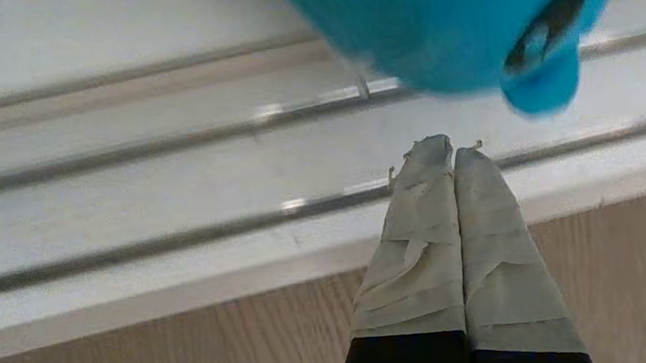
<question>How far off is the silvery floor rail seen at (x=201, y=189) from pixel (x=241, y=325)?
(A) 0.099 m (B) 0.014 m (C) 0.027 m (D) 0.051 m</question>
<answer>(A)</answer>
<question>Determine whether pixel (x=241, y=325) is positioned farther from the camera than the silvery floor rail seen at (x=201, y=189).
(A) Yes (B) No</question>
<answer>(A)</answer>
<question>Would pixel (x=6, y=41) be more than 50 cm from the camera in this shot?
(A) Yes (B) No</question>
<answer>(B)</answer>
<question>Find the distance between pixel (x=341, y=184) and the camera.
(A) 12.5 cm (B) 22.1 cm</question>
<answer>(B)</answer>
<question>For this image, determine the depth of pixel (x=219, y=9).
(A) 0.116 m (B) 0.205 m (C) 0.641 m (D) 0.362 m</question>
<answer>(B)</answer>
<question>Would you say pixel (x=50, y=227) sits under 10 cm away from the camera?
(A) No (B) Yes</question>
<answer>(A)</answer>
